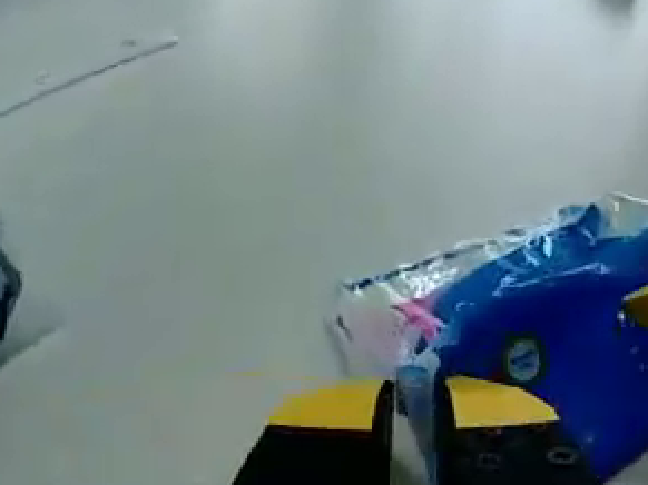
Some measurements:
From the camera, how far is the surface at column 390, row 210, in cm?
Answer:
22.2
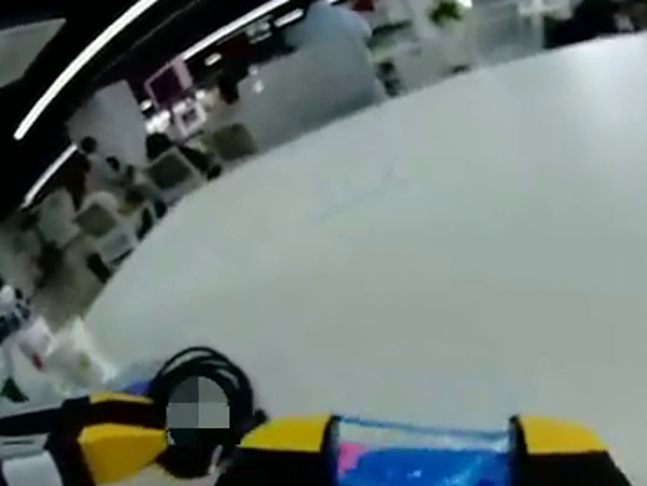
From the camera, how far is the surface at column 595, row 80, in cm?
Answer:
49.4
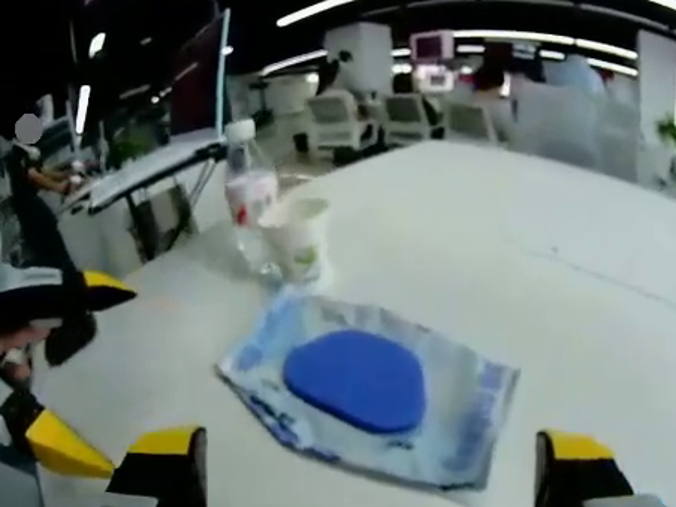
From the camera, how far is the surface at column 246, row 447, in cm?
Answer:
18.0
